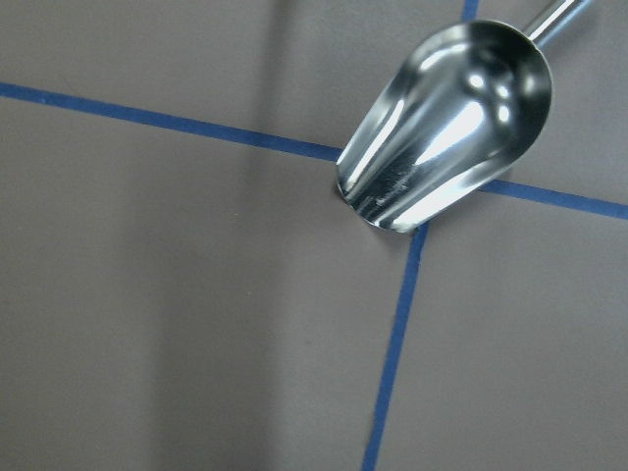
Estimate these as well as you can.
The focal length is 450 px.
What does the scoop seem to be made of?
Shiny metal

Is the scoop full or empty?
Empty

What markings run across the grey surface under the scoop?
Straight blue lines that cross

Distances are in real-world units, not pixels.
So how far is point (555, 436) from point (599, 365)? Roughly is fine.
Roughly 0.06m.

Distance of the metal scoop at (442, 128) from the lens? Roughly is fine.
The depth is 0.31m.

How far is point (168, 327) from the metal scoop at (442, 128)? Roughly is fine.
Looks like 0.24m.

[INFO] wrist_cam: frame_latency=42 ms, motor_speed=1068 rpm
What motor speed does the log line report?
The log line reports a motor speed of 1068 rpm.

